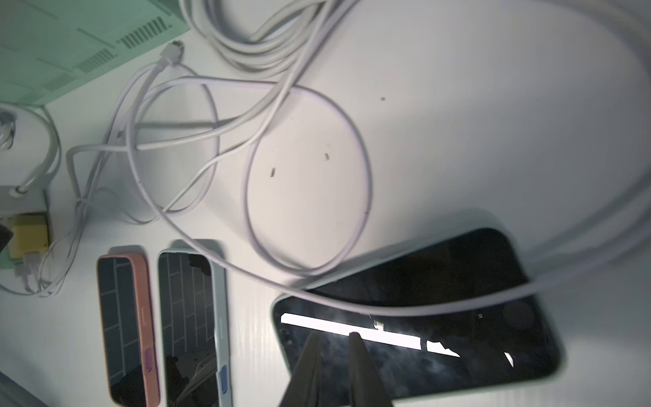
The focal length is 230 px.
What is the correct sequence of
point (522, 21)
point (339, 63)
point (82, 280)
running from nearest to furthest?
point (522, 21)
point (339, 63)
point (82, 280)

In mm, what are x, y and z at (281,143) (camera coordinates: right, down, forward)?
(-34, -46, 166)

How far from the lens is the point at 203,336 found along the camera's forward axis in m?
0.190

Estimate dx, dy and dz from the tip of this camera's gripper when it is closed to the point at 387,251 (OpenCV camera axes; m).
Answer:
(0.035, -0.028, 0.043)

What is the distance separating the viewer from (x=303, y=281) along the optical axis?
0.161 metres

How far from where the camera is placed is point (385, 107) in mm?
137

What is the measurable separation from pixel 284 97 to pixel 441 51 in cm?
10.1

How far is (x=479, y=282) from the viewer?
0.372ft

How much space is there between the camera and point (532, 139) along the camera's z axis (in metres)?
0.111

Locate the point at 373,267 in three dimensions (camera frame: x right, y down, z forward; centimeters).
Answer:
(2.6, 3.1, 13.4)

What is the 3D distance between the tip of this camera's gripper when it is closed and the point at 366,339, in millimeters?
53

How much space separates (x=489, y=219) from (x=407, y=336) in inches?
2.90

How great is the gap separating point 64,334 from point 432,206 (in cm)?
47.3

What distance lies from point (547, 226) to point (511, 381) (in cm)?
7.2

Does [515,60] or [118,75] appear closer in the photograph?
[515,60]

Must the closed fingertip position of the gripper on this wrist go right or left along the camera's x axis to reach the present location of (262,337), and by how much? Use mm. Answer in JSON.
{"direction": "left", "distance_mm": 52}

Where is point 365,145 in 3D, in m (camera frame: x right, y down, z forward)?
(0.023, -0.038, 0.143)

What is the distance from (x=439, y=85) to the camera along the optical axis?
126mm

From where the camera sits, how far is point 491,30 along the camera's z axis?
0.381ft

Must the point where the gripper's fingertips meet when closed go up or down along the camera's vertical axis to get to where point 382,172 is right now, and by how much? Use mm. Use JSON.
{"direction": "up", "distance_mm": 73}

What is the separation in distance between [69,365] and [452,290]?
1.544 ft

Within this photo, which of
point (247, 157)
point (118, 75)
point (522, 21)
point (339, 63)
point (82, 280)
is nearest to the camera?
point (522, 21)

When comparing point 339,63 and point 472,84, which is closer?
point 472,84

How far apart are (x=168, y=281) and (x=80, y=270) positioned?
182 millimetres

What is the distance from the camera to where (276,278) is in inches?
6.73

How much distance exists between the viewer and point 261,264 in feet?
0.578

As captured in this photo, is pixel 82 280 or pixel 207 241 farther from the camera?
pixel 82 280
